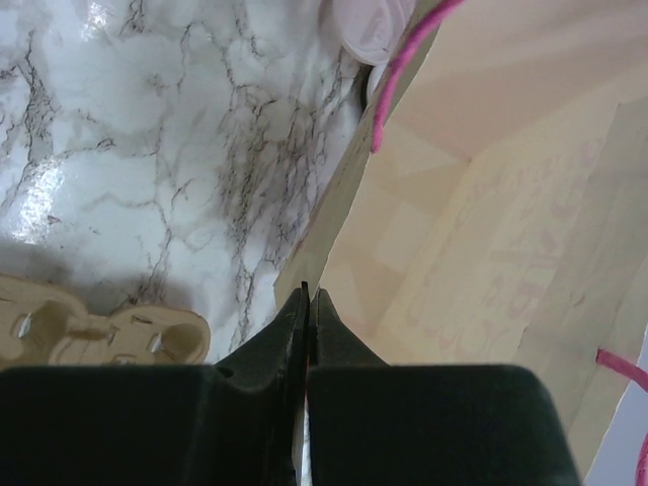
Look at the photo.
Question: I need to know whether the white lid @ (372, 25) is less than 49 cm from the hand's fingertips.
Answer: Yes.

